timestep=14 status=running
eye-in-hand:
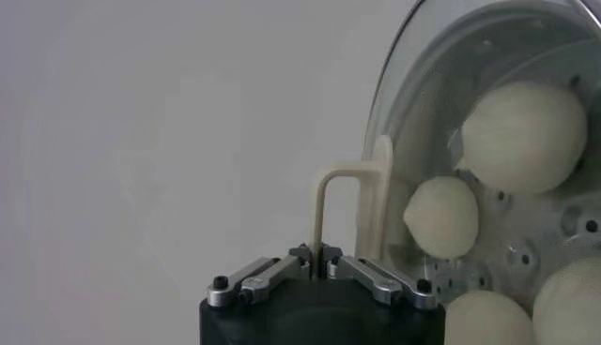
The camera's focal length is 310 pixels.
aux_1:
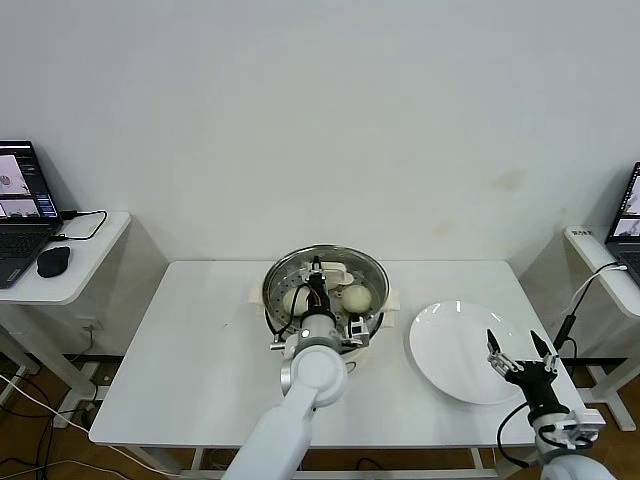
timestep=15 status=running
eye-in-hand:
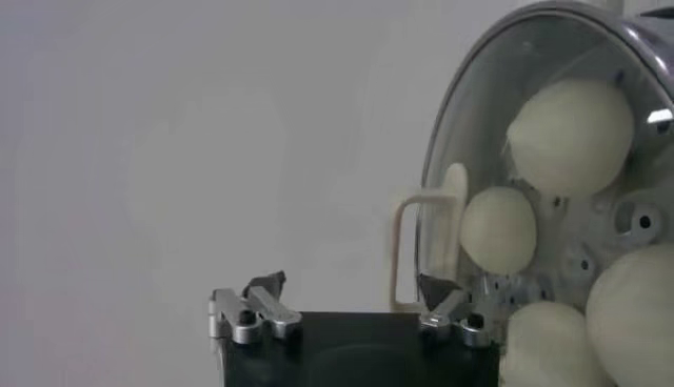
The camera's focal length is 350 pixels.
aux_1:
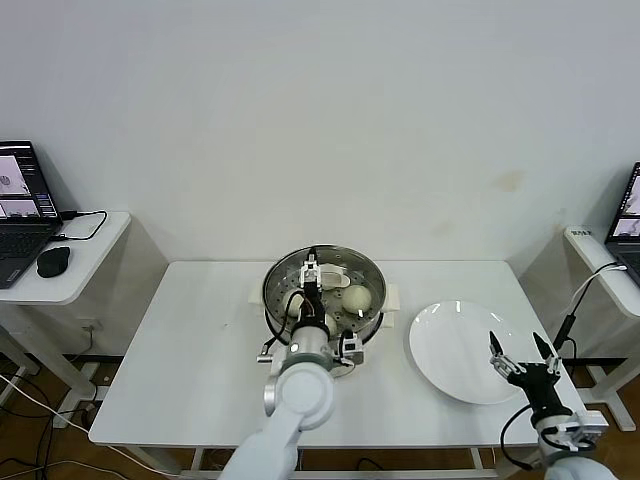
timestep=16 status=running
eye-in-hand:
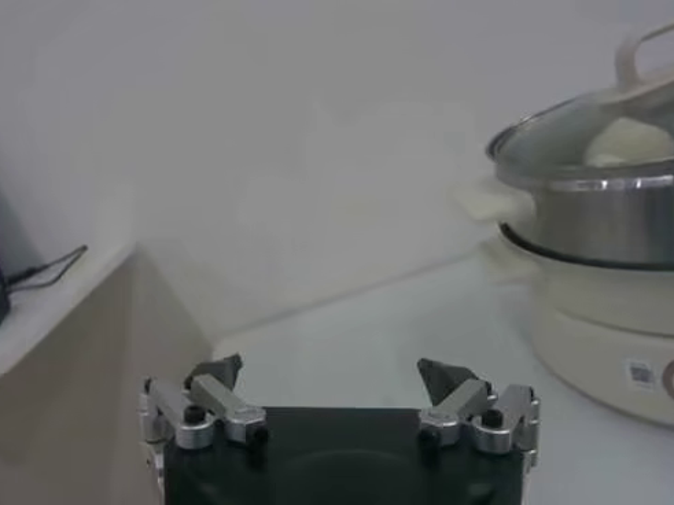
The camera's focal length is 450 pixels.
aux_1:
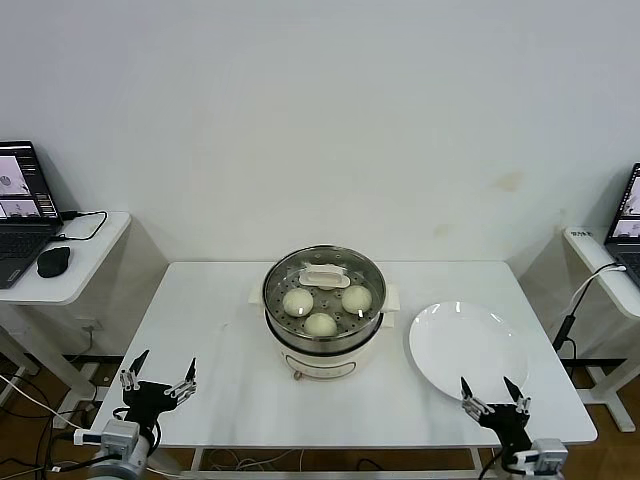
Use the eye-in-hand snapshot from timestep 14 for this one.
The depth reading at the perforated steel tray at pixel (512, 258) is 8.7 inches.
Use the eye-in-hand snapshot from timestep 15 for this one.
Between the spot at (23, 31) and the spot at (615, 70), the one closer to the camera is the spot at (615, 70).
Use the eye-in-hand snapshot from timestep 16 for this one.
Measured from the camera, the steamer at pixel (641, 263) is 12.0 inches away.
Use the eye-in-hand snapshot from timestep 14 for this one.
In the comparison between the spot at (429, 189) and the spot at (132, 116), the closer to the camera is the spot at (429, 189).
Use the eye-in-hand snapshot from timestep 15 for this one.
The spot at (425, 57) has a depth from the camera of 19.9 inches.
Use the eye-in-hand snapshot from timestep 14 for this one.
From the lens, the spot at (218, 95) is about 18.5 inches away.
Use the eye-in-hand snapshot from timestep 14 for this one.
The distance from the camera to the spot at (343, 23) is 18.6 inches.
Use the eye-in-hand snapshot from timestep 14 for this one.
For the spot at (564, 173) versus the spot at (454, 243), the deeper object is the spot at (454, 243).
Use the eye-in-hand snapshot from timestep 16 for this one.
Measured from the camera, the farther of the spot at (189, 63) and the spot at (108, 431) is the spot at (108, 431).
